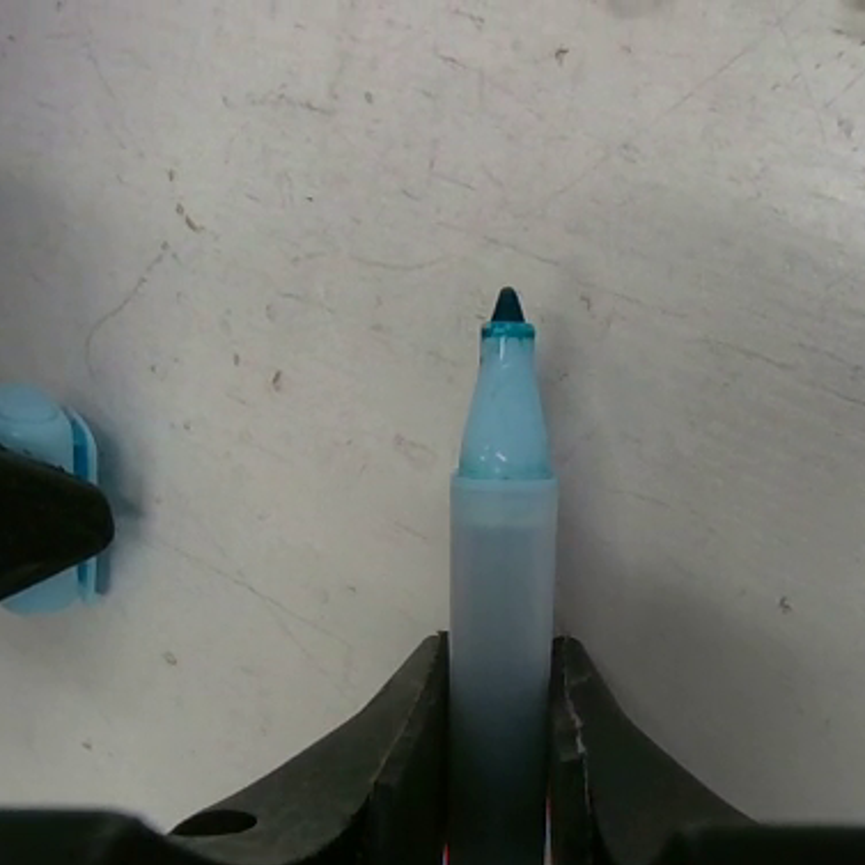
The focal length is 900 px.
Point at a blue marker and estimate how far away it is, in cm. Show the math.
Pixel: (503, 489)
Edge pixels: (451, 654), (549, 656)
Apparent size = √((549 − 451)² + (656 − 654)²) = 98 px
Real size ≈ 1.3 cm
Distance from the camera = focal length × real size ÷ apparent size = 900 × 1.3 ÷ 98 = 11.9 cm
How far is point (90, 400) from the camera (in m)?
0.18
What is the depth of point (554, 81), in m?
0.13
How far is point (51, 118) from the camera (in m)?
0.17
